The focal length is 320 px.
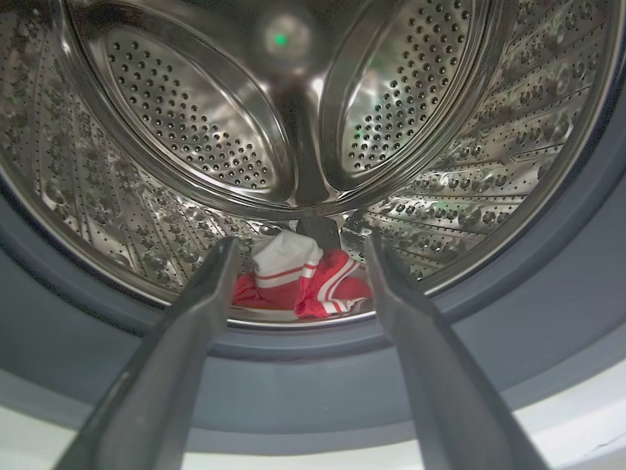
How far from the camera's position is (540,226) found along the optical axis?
19.5 centimetres

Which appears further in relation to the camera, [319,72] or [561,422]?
[319,72]

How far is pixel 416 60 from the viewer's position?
0.416 meters

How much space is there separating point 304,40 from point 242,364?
14.78 inches

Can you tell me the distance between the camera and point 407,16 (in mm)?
382

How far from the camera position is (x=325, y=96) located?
1.451 feet

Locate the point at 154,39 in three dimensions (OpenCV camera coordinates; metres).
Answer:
(-0.199, -0.245, 0.387)

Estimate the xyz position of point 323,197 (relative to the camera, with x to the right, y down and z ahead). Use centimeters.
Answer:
(1.6, -6.2, 53.2)

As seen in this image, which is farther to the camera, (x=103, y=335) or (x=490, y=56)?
(x=490, y=56)

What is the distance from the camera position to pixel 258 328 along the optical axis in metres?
0.264

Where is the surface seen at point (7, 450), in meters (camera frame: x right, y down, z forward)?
(-0.192, 0.136, 0.190)

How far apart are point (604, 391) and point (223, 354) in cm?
23.6

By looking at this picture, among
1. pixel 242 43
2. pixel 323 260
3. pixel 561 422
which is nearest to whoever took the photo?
pixel 561 422

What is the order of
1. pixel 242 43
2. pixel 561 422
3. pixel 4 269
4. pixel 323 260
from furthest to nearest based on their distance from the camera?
pixel 242 43 → pixel 323 260 → pixel 561 422 → pixel 4 269

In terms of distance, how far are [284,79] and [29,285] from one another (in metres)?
0.370

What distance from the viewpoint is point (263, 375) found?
22.8cm

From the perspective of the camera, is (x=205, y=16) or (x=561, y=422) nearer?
(x=561, y=422)

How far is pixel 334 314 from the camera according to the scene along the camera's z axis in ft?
0.904

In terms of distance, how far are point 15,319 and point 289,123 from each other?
39.0cm

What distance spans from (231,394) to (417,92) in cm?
42.8

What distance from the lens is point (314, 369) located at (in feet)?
0.778

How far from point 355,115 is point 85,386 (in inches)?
16.84

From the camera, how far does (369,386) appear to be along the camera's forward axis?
22.0 centimetres
